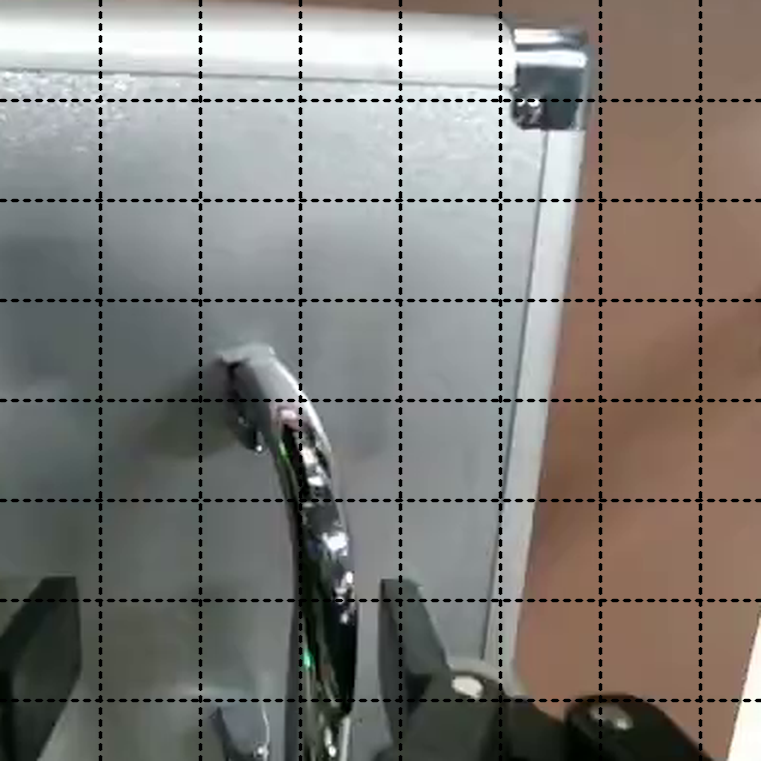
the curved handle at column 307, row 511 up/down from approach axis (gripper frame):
Up 29 mm
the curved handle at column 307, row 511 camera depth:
128 mm
